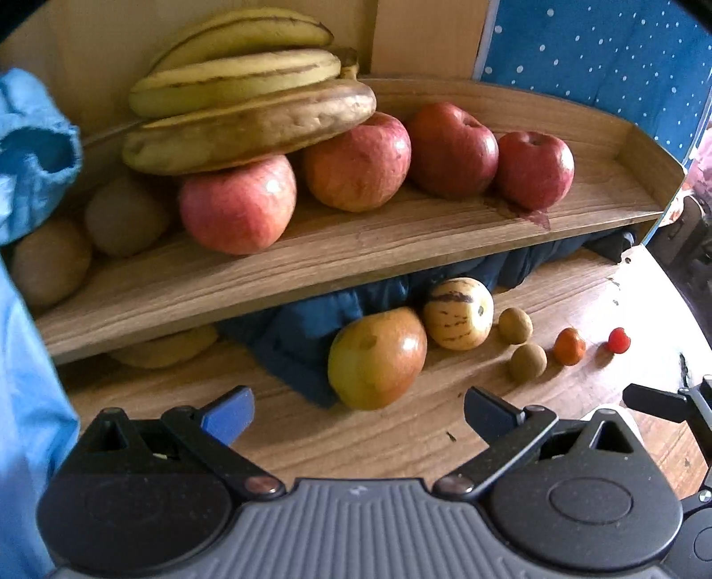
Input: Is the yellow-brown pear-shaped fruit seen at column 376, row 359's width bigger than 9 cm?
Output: No.
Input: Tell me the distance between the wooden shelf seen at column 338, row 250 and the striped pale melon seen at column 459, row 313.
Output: 8.1 cm.
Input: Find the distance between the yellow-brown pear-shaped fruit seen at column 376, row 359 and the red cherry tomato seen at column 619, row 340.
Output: 22.4 cm.
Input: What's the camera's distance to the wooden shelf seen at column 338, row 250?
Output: 18.1 cm.
